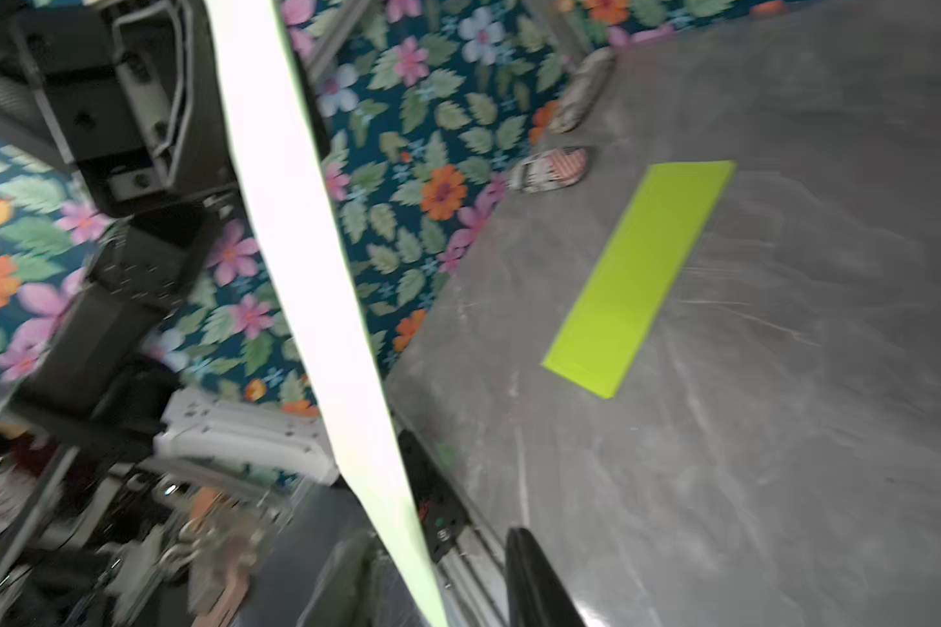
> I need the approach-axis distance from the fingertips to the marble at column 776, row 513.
0.169 metres.
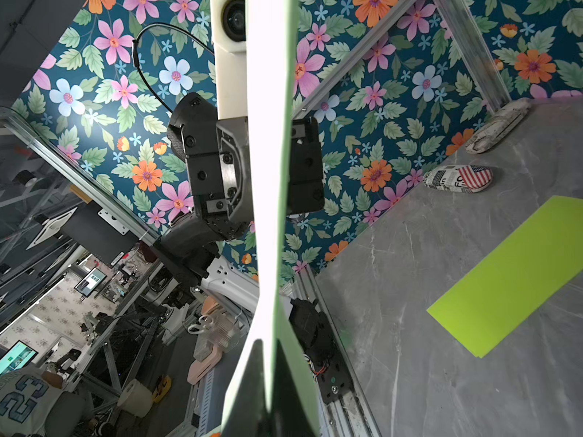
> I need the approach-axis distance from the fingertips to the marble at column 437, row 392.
0.165 metres.
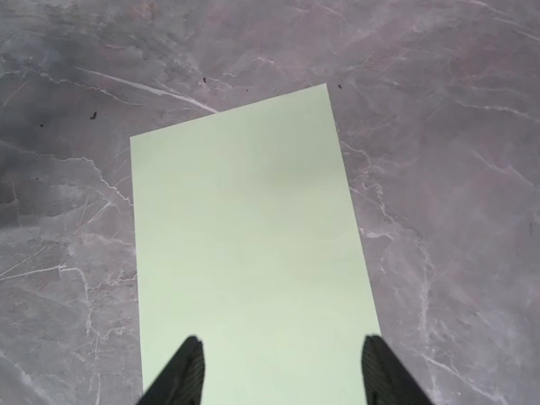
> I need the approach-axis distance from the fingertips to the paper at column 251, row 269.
0.149 metres.
